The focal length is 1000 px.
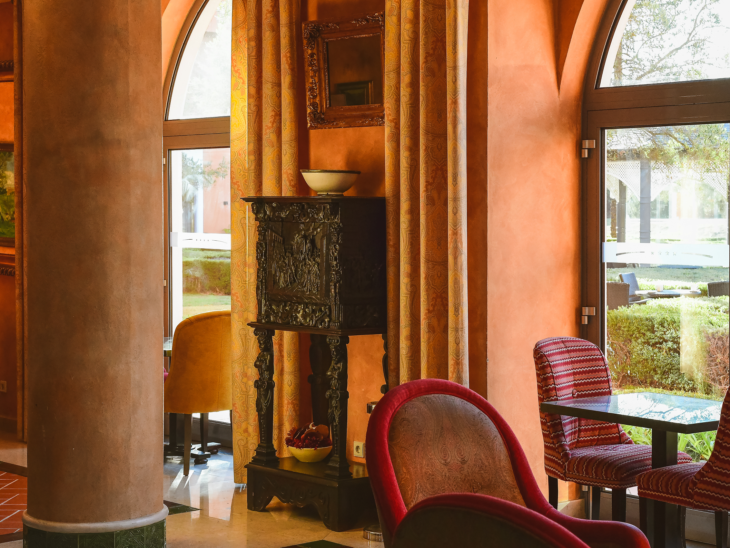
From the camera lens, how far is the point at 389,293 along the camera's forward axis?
5.37m

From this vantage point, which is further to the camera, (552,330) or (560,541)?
(552,330)

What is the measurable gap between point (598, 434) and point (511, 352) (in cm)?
66

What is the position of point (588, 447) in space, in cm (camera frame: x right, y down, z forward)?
(109, 85, 482)

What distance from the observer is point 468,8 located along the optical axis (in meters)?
5.05

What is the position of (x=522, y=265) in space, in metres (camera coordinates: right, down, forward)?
(0.85, -0.05, 5.32)

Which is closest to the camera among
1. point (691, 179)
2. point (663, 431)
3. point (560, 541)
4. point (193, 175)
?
point (560, 541)

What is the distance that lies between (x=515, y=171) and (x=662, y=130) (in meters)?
0.82

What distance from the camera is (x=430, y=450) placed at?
3.13 m

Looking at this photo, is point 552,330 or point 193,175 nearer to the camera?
point 552,330

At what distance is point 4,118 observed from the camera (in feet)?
26.7

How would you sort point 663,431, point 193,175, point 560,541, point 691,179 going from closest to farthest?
point 560,541 < point 663,431 < point 691,179 < point 193,175

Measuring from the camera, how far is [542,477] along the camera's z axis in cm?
541

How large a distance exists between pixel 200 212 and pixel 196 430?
1661 mm

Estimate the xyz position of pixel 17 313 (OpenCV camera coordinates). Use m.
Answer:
(-2.60, 0.29, 7.58)

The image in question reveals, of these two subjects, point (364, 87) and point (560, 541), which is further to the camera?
point (364, 87)

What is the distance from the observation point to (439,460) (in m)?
3.14

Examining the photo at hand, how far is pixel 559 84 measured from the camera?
5.43 metres

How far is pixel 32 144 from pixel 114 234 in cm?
52

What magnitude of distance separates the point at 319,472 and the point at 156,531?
1.18 m

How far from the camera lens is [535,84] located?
5.32 m

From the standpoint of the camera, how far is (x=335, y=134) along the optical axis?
19.5 feet

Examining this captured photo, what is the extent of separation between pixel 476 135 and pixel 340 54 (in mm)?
1174
